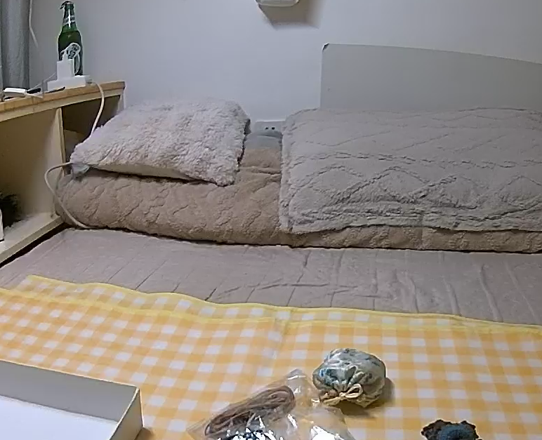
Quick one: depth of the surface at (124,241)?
1.084 m, roughly.
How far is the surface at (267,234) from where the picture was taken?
That's 1.065 m.
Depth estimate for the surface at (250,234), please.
Maybe 1.070 m.
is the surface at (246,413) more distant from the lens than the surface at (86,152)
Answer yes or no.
no
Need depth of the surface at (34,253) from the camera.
Around 1.019 m.
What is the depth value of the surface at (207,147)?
1.160 m.
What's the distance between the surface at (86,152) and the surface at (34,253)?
About 0.260 m apart.
